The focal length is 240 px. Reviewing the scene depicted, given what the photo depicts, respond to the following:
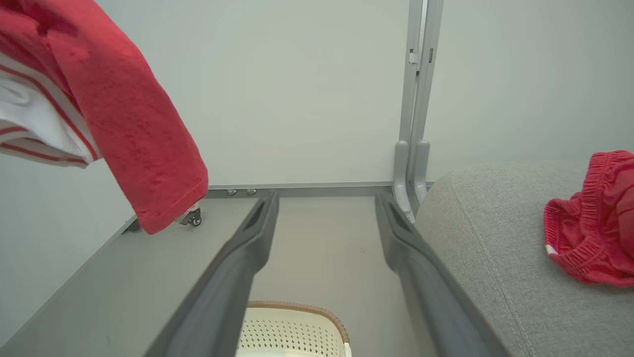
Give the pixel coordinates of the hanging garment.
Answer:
(124, 118)

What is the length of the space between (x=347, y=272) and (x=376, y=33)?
2.121 feet

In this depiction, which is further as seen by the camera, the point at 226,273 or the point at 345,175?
the point at 345,175

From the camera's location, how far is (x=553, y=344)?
0.20 metres

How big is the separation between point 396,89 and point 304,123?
295 millimetres

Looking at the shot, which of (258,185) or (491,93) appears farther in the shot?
(258,185)

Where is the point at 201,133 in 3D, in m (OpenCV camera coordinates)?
(-0.402, -0.155, 0.848)

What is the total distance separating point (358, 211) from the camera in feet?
2.85

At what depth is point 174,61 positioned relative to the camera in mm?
721

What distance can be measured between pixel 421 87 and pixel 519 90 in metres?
0.27

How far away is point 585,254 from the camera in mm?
211

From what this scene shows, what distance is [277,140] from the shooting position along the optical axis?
83.4 cm

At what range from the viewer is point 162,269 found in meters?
0.75

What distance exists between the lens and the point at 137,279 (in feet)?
2.38

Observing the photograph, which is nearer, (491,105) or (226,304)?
(226,304)

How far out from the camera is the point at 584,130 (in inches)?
27.07

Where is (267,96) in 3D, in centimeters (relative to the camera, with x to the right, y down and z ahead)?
(-15.3, -25.1, 75.4)

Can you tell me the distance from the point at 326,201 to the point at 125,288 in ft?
2.28
